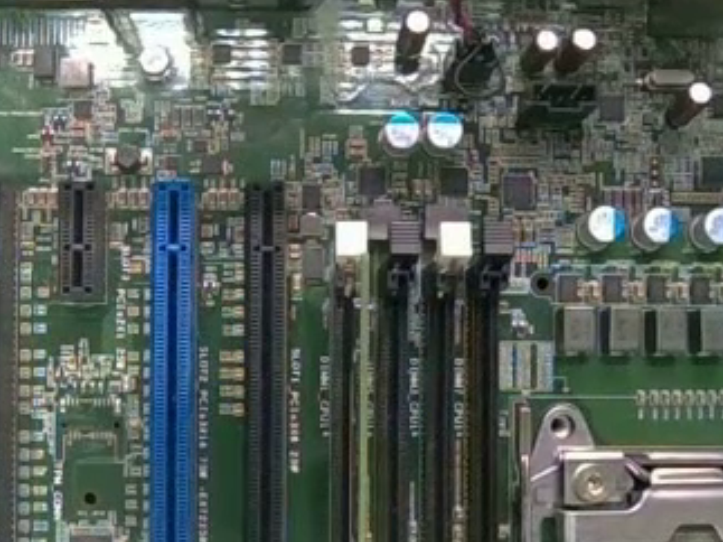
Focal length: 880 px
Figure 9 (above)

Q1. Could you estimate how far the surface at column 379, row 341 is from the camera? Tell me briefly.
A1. Roughly 7.8 inches.

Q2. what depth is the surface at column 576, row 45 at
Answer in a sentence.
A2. I'd estimate 7.9 inches.

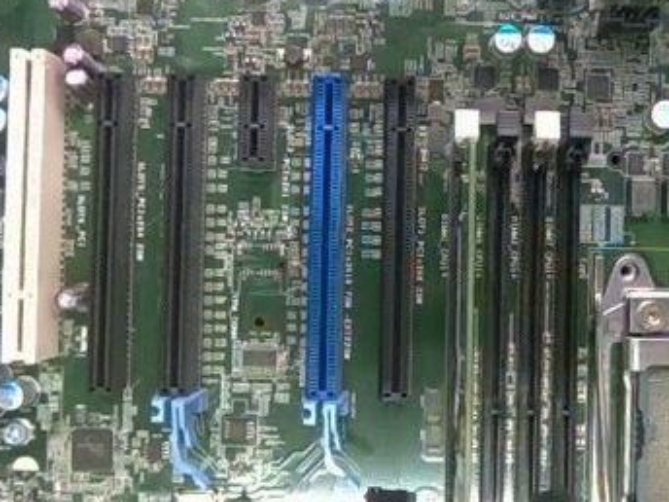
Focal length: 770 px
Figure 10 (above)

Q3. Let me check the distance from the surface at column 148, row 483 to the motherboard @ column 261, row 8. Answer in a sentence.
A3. The distance is about 5.6 inches.

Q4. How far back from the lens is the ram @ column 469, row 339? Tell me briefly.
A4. Depth: 8.6 inches.

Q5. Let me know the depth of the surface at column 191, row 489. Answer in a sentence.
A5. The surface at column 191, row 489 sits about 9.0 inches away.

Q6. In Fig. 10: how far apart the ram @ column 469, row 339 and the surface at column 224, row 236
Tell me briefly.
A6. 3.0 inches

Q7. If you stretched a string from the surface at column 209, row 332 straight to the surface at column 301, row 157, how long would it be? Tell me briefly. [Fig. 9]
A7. Roughly 1.8 inches in a straight line.

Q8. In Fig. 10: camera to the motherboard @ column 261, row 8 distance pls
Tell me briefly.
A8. Roughly 8.9 inches.

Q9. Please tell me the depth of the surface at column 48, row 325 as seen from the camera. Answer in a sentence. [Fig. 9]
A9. The surface at column 48, row 325 sits about 7.7 inches away.

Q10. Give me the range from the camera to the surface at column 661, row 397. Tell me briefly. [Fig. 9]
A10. Roughly 8.0 inches.

